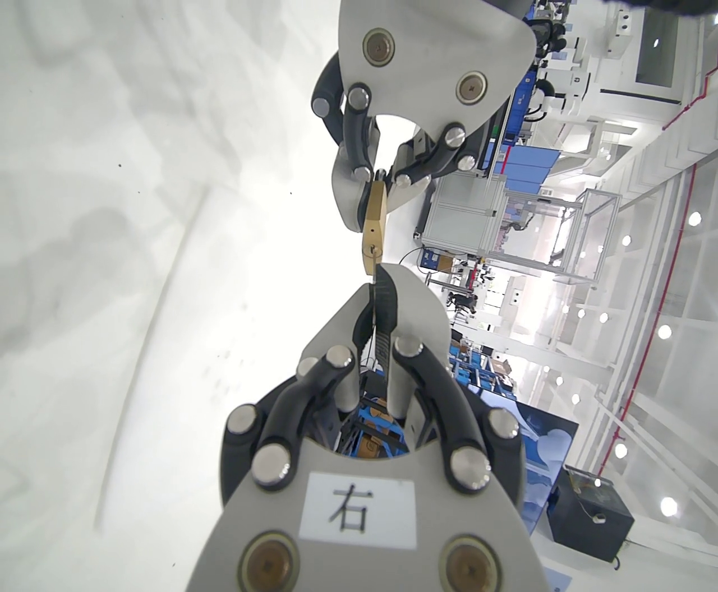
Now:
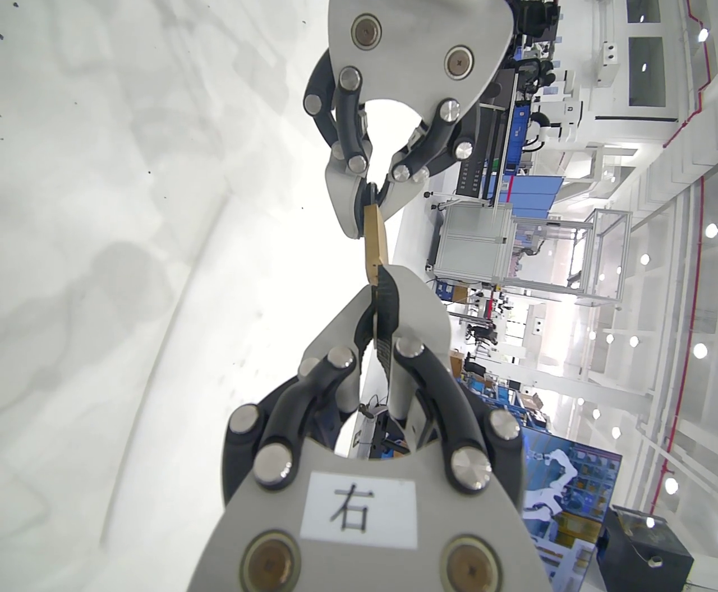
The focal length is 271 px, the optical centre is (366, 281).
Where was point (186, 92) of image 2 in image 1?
[166, 58]
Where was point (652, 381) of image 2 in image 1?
[615, 355]
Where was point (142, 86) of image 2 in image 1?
[115, 53]
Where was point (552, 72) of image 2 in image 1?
[563, 37]
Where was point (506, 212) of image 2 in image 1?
[499, 185]
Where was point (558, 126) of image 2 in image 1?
[563, 98]
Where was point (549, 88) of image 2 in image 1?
[559, 54]
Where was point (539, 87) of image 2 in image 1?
[548, 51]
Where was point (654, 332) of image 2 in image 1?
[624, 311]
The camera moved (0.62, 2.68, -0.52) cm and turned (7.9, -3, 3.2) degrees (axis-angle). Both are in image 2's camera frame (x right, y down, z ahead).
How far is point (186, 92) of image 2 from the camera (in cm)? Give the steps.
In image 1: (166, 58)
Lens distortion: too large to triangulate
Estimated depth ≈ 18.3 cm
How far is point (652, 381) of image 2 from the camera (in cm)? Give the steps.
In image 1: (615, 355)
Lens distortion: too large to triangulate
Estimated depth ≈ 426.5 cm
